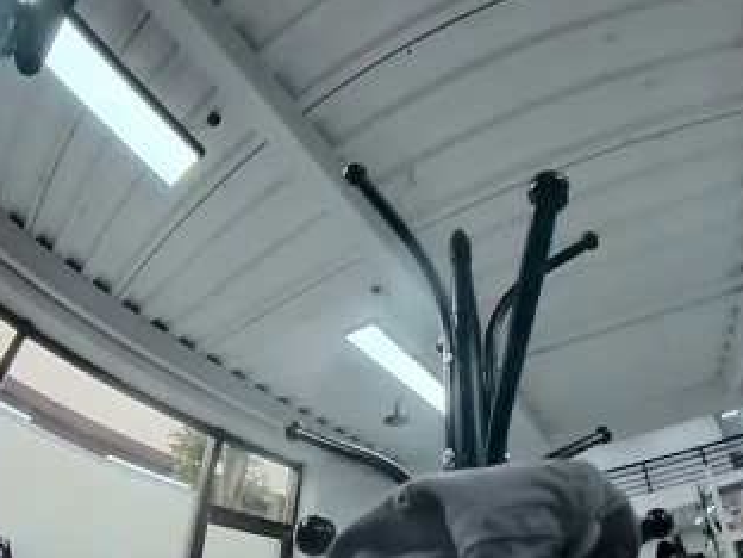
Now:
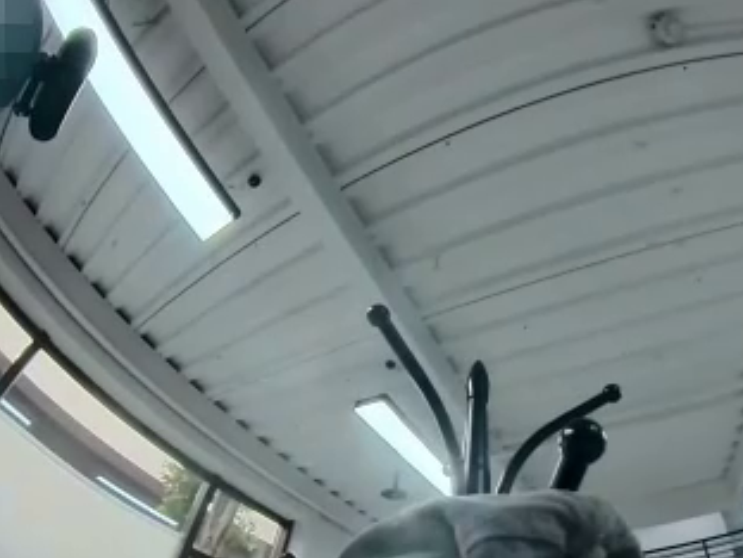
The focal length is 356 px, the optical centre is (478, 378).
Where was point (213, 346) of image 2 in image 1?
[196, 299]
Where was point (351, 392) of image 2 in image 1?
[341, 322]
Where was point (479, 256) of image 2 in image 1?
[454, 166]
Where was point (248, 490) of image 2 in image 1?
[255, 438]
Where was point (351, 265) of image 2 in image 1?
[324, 190]
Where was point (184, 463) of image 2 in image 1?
[187, 424]
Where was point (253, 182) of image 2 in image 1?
[213, 120]
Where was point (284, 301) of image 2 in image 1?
[261, 239]
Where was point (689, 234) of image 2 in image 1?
[666, 129]
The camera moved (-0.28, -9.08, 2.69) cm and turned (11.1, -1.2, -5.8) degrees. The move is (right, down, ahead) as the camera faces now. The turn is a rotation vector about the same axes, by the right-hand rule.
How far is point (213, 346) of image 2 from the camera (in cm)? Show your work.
In image 1: (196, 299)
Lens distortion: too large to triangulate
Depth by eye ≈ 193.5 cm
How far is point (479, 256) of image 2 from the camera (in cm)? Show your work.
In image 1: (454, 166)
Lens distortion: too large to triangulate
Depth by eye ≈ 153.2 cm
